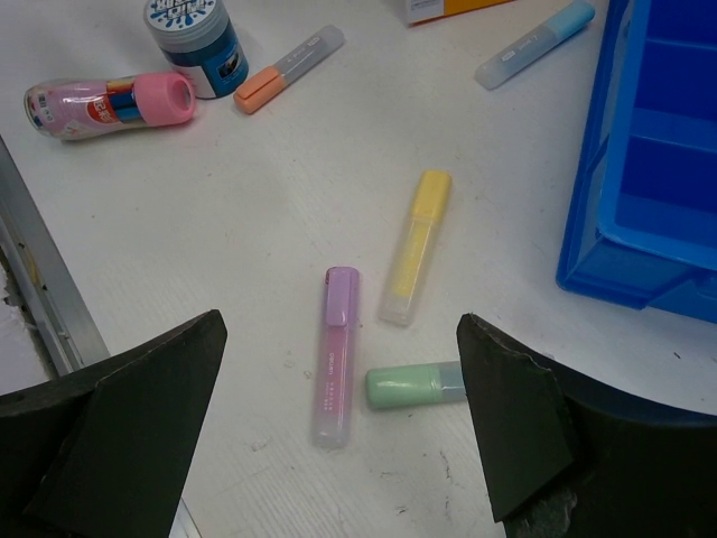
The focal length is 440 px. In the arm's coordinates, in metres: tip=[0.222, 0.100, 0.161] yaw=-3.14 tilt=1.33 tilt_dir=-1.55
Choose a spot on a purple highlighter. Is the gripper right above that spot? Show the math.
Purple highlighter: pixel (336, 354)
Going straight down, the gripper lands at: (366, 394)
Gap right in the picture ≈ -0.019 m
Gap up in the picture ≈ 0.025 m
Picture right, in the arm's axes = (cos(yaw), sin(yaw)) = (cos(-3.14), sin(-3.14)) = (-1.000, -0.002)
Picture up, in the arm's axes = (-sin(yaw), cos(yaw)) = (0.002, -1.000)
Move = gap right × picture right + gap up × picture up = -0.019 × (-1.000, -0.002) + 0.025 × (0.002, -1.000) = (0.019, -0.025) m
New position = tip + move = (0.222, 0.100) + (0.019, -0.025) = (0.241, 0.075) m
Distance to move = √(0.019² + (-0.025)²) = 0.031 m
Lined up (within 0.02 m)? 0.031 ≥ 0.02, so no
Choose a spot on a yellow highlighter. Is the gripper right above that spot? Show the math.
Yellow highlighter: pixel (415, 246)
Going straight down, the gripper lands at: (366, 394)
Gap right in the picture ≈ 0.034 m
Gap up in the picture ≈ 0.099 m
Picture right, in the arm's axes = (cos(yaw), sin(yaw)) = (cos(-3.14), sin(-3.14)) = (-1.000, -0.002)
Picture up, in the arm's axes = (-sin(yaw), cos(yaw)) = (0.002, -1.000)
Move = gap right × picture right + gap up × picture up = 0.034 × (-1.000, -0.002) + 0.099 × (0.002, -1.000) = (-0.034, -0.099) m
New position = tip + move = (0.222, 0.100) + (-0.034, -0.099) = (0.188, 0.001) m
Distance to move = √((-0.034)² + (-0.099)²) = 0.105 m
Lined up (within 0.02 m)? 0.105 ≥ 0.02, so no
